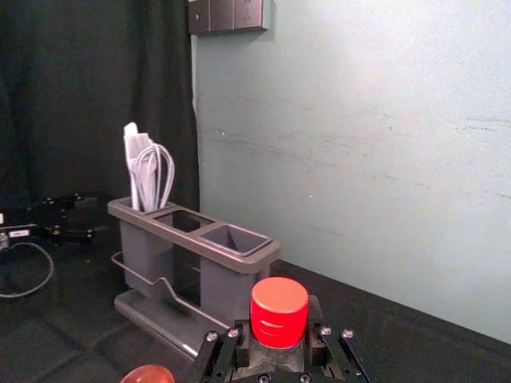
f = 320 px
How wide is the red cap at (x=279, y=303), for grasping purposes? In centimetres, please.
Approx. 2.3 cm.
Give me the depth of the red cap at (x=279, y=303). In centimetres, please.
Approx. 12.6 cm.
